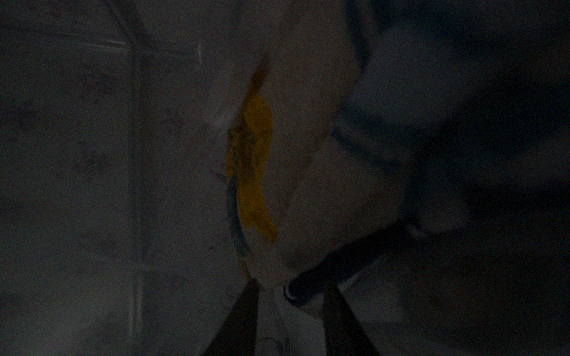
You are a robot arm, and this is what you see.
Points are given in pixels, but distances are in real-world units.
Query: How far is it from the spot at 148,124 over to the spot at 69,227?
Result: 332 mm.
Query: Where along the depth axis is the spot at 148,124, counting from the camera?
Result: 614 mm.
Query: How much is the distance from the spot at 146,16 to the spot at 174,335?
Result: 840 mm.
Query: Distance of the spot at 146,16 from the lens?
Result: 521 mm.
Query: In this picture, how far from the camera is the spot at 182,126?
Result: 641 mm.
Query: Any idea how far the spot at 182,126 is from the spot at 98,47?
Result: 290 mm.
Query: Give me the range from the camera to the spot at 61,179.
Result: 545 mm.
